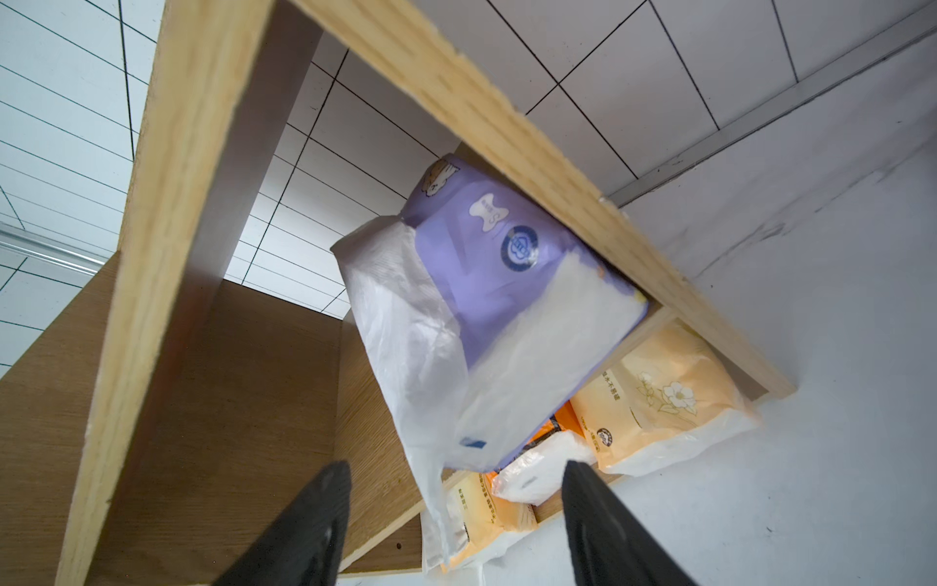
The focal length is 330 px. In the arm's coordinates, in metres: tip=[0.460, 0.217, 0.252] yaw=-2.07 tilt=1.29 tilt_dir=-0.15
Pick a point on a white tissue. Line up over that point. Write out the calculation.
White tissue: at (406, 355)
Going straight down, the gripper lands at: (736, 530)
Error right in the picture ≈ -0.014 m
Error up in the picture ≈ 0.038 m
Picture right, in the arm's axes = (cos(yaw), sin(yaw)) = (cos(-2.07), sin(-2.07)) = (-0.479, -0.878)
Picture up, in the arm's axes = (-sin(yaw), cos(yaw)) = (0.878, -0.479)
Move = error right * picture right + error up * picture up = -0.014 * (-0.479, -0.878) + 0.038 * (0.878, -0.479) = (0.040, -0.006) m
Goal = tip + move = (0.460, 0.217) + (0.040, -0.006) = (0.500, 0.211) m
Length of the move = sqrt(0.040^2 + (-0.006)^2) = 0.040 m
Lined up to begin with (within 0.02 m)? 0.040 >= 0.02, so no
